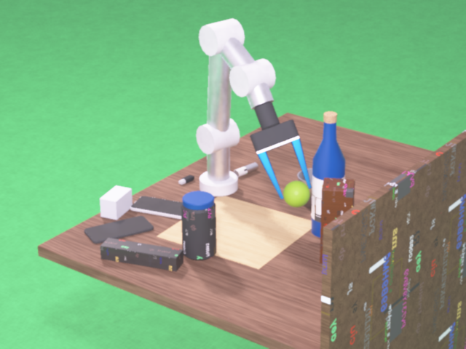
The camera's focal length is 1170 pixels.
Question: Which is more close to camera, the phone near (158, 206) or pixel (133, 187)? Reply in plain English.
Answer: Of the phone near (158, 206) and pixel (133, 187), nearest the camera position is the phone near (158, 206).

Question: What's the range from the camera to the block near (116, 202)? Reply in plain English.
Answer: The camera's distance to the block near (116, 202) comes out to 2.84 meters.

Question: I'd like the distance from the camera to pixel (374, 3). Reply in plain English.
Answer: The z-distance from the camera to pixel (374, 3) is 7.03 meters.

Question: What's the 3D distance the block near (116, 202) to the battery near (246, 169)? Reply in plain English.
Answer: In the real scene, the block near (116, 202) and the battery near (246, 169) are separated by 0.41 meters, point to point.

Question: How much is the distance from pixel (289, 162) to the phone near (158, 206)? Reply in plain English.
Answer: The Euclidean distance from pixel (289, 162) to the phone near (158, 206) measures 0.44 meters.

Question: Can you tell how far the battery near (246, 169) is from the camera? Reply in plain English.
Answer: Along the camera's viewing axis, the battery near (246, 169) is 3.08 meters out.

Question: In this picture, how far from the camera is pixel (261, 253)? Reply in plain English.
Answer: Pixel (261, 253) lies at roughly 2.70 meters from the camera.

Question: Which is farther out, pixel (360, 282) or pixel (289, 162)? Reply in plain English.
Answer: Checking pixel (360, 282) against pixel (289, 162), the farther from the camera turns out to be pixel (289, 162).

